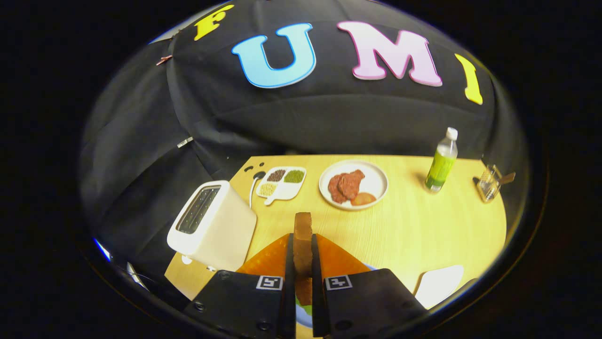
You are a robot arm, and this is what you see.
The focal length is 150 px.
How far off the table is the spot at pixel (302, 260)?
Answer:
235 mm
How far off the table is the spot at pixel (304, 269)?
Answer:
233 mm
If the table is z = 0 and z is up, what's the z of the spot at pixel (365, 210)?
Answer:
0 mm
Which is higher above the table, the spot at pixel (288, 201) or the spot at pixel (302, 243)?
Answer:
the spot at pixel (302, 243)
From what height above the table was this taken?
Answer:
344 mm
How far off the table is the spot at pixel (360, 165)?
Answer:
23 mm
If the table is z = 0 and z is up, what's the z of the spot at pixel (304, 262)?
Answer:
234 mm
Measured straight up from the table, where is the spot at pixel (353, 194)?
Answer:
23 mm
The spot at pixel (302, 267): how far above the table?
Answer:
233 mm
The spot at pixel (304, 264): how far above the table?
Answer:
234 mm
